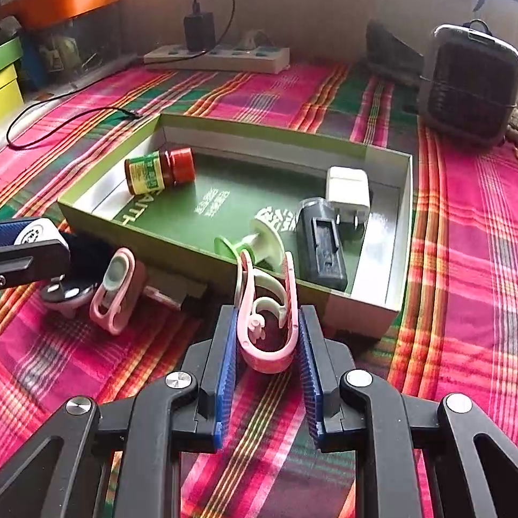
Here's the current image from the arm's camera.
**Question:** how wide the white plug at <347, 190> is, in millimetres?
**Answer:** I'd estimate 33 millimetres.

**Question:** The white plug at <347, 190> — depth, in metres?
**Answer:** Its depth is about 0.235 metres.

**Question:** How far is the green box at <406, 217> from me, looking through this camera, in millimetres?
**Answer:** Close to 209 millimetres.

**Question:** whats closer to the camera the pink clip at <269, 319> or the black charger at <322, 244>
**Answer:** I'd say the pink clip.

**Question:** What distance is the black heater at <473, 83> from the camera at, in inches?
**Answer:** Depth: 11.1 inches.

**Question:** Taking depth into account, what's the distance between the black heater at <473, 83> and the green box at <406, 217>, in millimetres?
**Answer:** 218 millimetres

